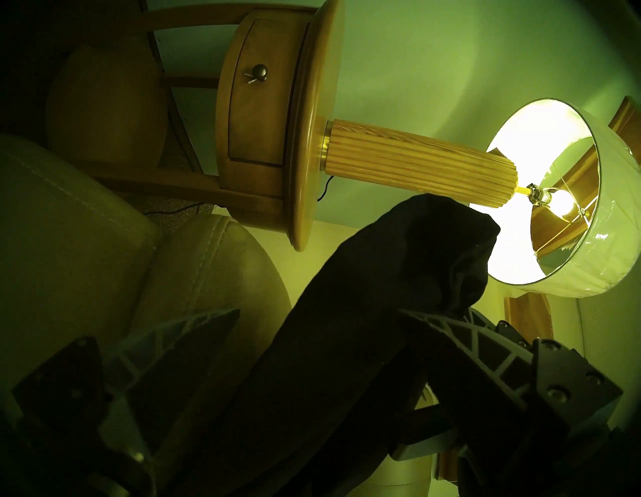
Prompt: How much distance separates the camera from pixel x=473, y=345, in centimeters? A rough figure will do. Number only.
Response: 8

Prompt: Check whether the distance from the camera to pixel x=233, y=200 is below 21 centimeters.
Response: Nope.

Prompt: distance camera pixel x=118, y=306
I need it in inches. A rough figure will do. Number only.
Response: 4

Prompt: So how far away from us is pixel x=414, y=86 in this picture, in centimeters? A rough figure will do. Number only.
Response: 68

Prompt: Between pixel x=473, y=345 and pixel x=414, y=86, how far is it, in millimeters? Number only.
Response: 836

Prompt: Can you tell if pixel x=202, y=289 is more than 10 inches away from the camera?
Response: Nope.

